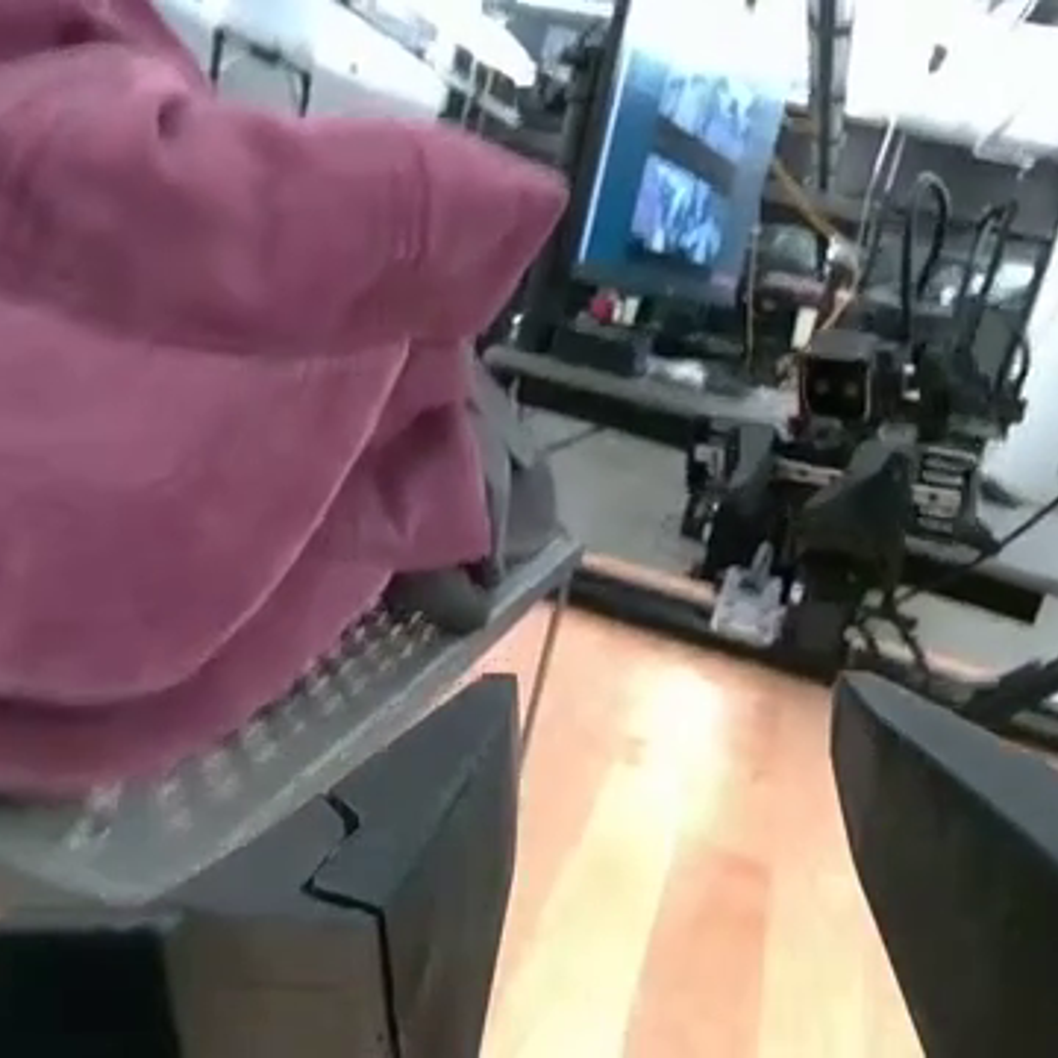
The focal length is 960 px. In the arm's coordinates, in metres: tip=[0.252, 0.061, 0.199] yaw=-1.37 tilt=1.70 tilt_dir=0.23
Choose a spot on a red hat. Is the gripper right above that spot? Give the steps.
Red hat: at (51, 386)
Where the gripper would land: below the image
Gap right in the image ≈ -0.113 m
Gap up in the image ≈ 0.074 m
Image right, in the arm's axes = (cos(yaw), sin(yaw)) = (cos(-1.37), sin(-1.37)) = (0.199, -0.980)
Image up, in the arm's axes = (-sin(yaw), cos(yaw)) = (0.980, 0.199)
Move = gap right × image right + gap up × image up = -0.113 × (0.199, -0.980) + 0.074 × (0.980, 0.199) = (0.050, 0.125) m
Target = tip + move = (0.252, 0.061) + (0.050, 0.125) = (0.302, 0.186) m
Distance to move = √(0.050² + 0.125²) = 0.135 m
Lined up (within 0.02 m)? 0.135 ≥ 0.02, so no
